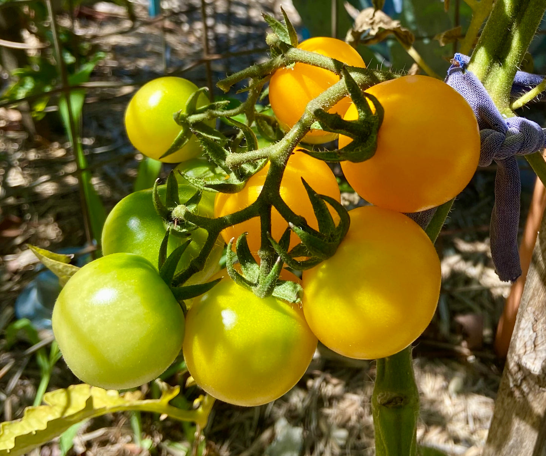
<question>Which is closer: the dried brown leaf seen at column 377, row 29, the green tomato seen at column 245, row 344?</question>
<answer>The green tomato.</answer>
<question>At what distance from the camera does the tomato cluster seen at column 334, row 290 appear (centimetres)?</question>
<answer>About 16.9 centimeters.</answer>
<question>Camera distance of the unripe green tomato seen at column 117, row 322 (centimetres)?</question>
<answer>About 17.4 centimeters.</answer>
